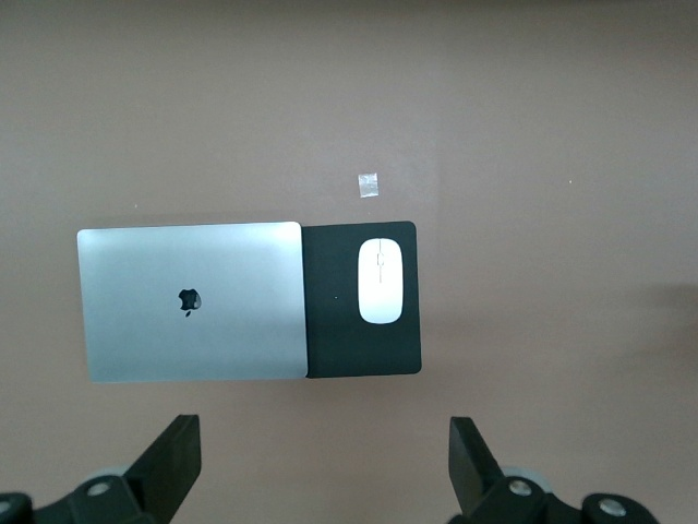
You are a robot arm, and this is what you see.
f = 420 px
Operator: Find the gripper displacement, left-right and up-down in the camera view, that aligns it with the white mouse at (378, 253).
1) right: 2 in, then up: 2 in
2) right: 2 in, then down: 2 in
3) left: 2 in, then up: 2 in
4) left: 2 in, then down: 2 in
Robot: 1) right: 2 in, then up: 2 in
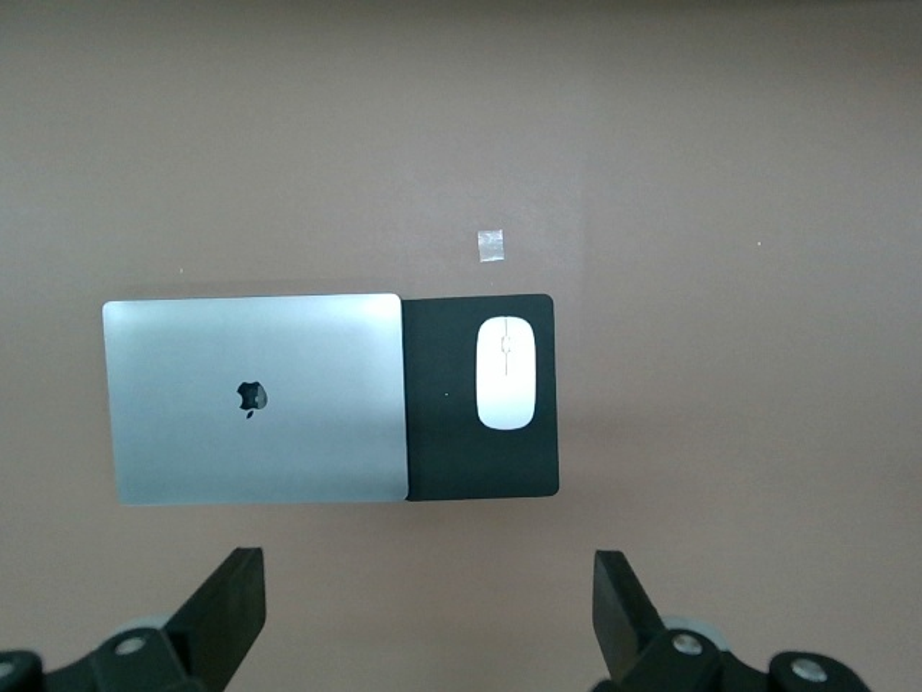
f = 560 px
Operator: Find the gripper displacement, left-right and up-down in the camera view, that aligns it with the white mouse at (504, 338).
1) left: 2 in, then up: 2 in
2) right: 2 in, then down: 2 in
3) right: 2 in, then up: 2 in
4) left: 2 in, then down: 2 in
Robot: 3) right: 2 in, then up: 2 in
